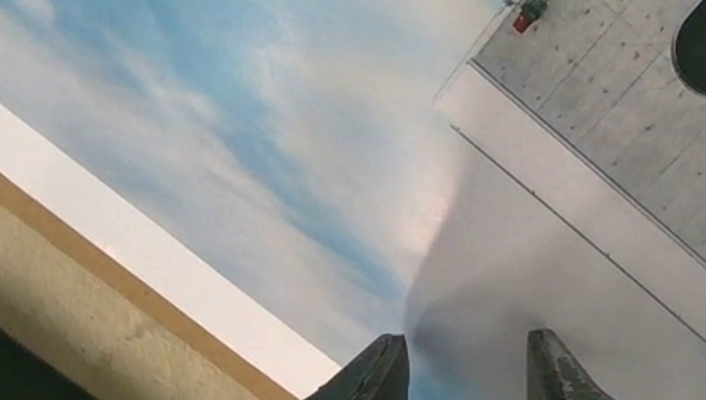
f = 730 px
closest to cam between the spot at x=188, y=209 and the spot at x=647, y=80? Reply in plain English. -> Looking at the spot at x=188, y=209 and the spot at x=647, y=80, the camera sits closer to the spot at x=647, y=80.
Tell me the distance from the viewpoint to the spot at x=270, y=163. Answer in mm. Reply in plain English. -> Relative to the camera, the spot at x=270, y=163 sits at a depth of 155 mm.
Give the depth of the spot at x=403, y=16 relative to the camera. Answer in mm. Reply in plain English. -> Relative to the camera, the spot at x=403, y=16 sits at a depth of 134 mm.
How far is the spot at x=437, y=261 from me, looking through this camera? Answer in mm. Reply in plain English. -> The distance between the lens and the spot at x=437, y=261 is 148 mm.
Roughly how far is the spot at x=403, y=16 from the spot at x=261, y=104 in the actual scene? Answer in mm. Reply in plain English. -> Straight-line distance, the spot at x=403, y=16 to the spot at x=261, y=104: 35 mm.
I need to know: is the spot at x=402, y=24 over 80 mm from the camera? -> Yes.
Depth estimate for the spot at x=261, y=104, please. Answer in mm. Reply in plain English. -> From the viewpoint of this photo, the spot at x=261, y=104 is 152 mm away.
